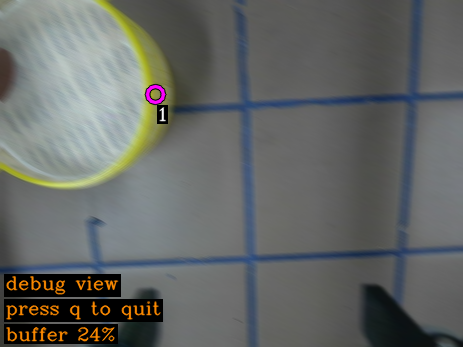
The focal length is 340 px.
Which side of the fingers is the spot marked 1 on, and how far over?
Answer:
9.8 centimetres left
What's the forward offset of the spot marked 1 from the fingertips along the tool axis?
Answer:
about 22.2 centimetres
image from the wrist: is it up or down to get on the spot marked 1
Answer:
up
